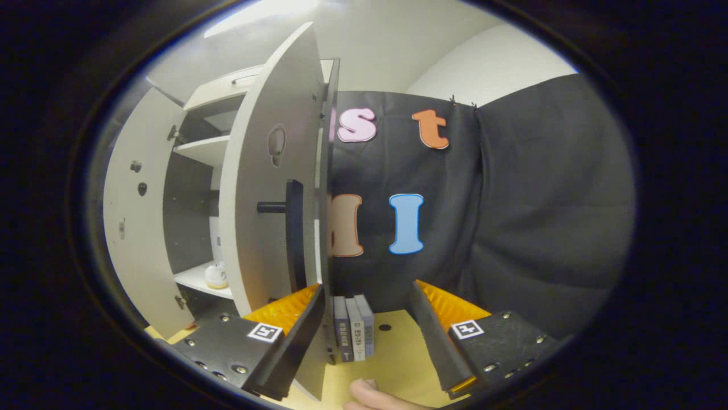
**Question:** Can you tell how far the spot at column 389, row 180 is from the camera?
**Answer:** 830 millimeters

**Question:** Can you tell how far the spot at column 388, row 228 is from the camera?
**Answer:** 826 millimeters

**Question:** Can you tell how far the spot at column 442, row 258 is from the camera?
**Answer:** 839 millimeters

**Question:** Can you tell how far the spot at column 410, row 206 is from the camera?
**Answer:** 833 millimeters

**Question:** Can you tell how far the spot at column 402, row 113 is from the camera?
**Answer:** 850 millimeters

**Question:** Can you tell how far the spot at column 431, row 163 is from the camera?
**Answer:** 851 millimeters

